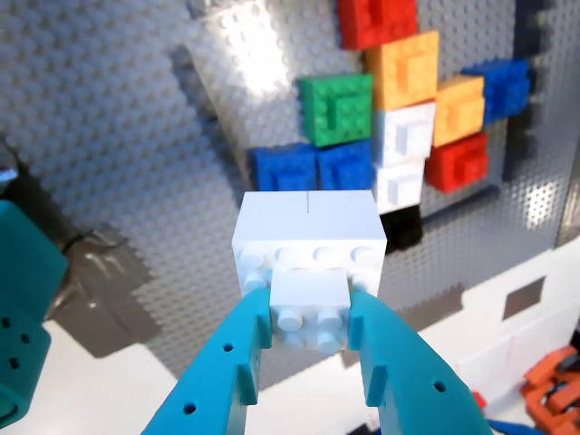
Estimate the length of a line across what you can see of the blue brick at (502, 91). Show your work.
Actual size ≈ 3.3 cm
Edges: (492, 60), (511, 115)
Size in pixels = √((511 - 492)² + (115 - 60)²) = 58 px
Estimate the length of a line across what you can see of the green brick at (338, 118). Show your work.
Actual size ≈ 3.0 cm
Edges: (335, 77), (340, 142)
Size in pixels = √((340 - 335)² + (142 - 77)²) = 65 px
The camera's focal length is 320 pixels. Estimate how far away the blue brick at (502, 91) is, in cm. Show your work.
Depth = focal length × actual size / size in pixels = 320 × 3.3 / 58 = 18.2 cm
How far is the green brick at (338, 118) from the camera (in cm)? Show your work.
Depth = focal length × actual size / size in pixels = 320 × 3.0 / 65 = 14.8 cm
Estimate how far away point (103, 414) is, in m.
0.24
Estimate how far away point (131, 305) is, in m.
0.20
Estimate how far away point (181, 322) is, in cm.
21.4
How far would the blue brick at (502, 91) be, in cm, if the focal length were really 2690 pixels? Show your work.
Depth = focal length × actual size / size in pixels = 2690 × 3.3 / 58 = 153.1 cm
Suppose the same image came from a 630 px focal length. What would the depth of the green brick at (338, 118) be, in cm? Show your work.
Depth = focal length × actual size / size in pixels = 630 × 3.0 / 65 = 29.1 cm
